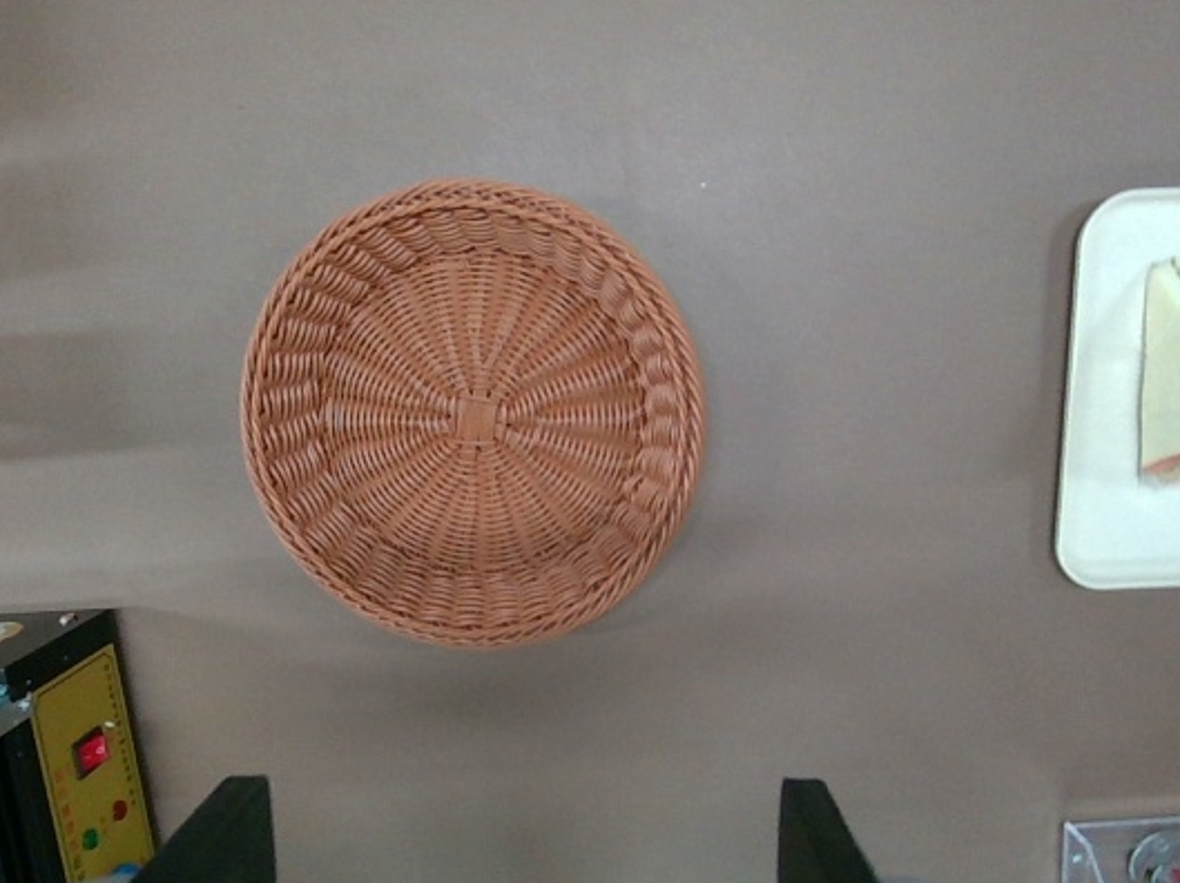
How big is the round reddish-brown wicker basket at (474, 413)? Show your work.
Physical span ≈ 29.1 cm
Edges: (471, 181), (471, 645)
Span in the image = 645 − 181 = 464 px
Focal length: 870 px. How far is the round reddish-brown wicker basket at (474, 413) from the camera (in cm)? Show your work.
Distance from the camera = focal length × physical span ÷ span in the image = 870 × 29.1 ÷ 464 = 54.6 cm
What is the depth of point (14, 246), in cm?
57.9
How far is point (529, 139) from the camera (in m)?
0.558
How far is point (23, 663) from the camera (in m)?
0.529
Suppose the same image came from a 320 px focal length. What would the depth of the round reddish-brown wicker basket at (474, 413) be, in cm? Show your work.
Distance from the camera = focal length × physical span ÷ span in the image = 320 × 29.1 ÷ 464 = 20.1 cm
